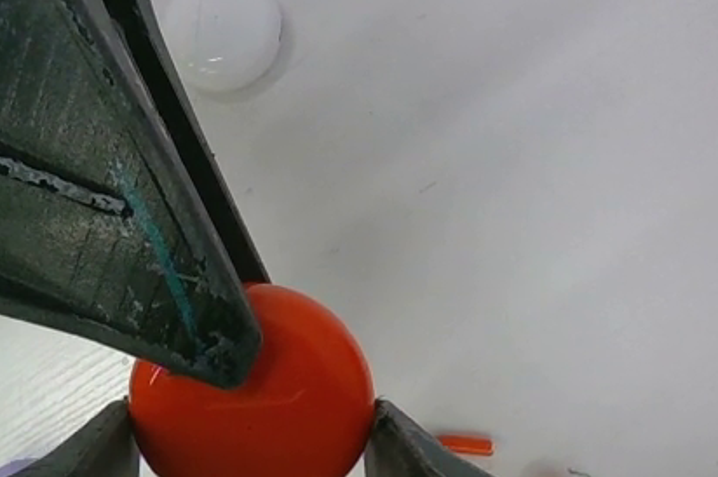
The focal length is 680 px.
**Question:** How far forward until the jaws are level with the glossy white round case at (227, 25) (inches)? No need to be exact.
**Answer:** 7 inches more.

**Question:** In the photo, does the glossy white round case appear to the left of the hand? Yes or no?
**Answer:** Yes.

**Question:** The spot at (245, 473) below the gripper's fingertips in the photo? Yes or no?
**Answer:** Yes.

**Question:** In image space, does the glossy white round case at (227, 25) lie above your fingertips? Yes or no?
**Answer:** Yes.

